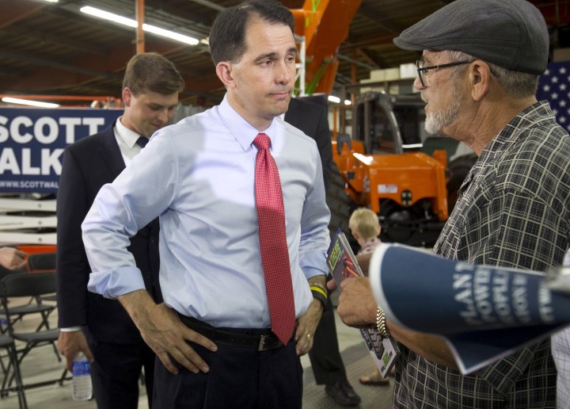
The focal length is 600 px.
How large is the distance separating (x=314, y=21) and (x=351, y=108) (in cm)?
209

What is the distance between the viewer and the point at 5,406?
414 cm

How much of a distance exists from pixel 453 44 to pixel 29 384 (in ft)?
13.2

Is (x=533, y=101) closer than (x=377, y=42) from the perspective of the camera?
Yes

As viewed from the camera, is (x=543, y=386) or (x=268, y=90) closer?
(x=543, y=386)

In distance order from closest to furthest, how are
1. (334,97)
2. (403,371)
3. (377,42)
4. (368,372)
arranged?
(403,371) < (368,372) < (377,42) < (334,97)

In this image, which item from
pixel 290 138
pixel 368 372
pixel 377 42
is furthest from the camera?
pixel 377 42

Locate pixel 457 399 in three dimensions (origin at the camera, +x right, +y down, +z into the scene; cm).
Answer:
(35, 40, 121)

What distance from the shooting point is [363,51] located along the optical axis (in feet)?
64.5

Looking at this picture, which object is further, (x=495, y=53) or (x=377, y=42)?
(x=377, y=42)

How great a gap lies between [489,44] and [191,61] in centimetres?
1973

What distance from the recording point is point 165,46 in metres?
16.8

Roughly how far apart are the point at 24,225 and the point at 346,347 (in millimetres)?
3576

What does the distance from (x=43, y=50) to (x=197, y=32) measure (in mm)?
5439

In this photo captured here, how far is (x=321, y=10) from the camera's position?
21.9 feet

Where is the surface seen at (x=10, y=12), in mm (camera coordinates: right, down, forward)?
(-6033, -4222, 13095)

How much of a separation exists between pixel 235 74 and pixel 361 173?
5875mm

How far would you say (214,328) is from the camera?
1.53 meters

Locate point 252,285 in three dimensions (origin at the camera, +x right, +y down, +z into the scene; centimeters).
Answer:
(-8, 21, 155)

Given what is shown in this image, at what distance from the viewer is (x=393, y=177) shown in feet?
23.9

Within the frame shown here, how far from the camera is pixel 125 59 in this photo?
17.8 metres

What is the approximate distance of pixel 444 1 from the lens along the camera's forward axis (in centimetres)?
1525

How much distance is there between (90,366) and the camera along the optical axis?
2.21 m
